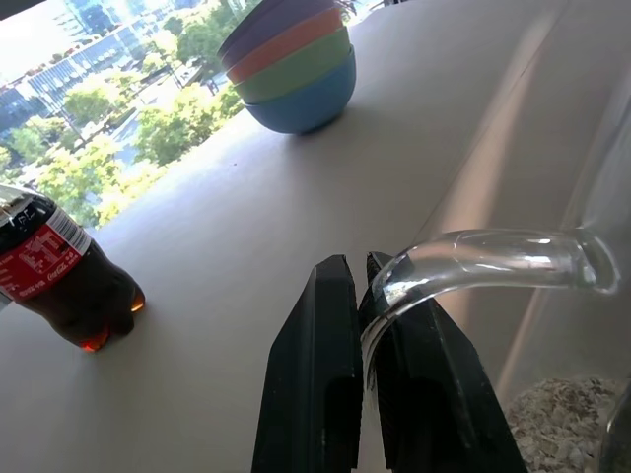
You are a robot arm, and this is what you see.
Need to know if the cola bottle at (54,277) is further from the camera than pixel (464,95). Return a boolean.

False

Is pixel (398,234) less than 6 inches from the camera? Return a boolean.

False

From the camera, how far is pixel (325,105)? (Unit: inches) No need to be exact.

Close to 15 inches.

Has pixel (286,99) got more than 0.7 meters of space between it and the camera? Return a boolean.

False

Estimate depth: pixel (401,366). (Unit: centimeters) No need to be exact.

About 6 centimeters.

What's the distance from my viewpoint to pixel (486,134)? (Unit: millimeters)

275 millimeters from the camera.

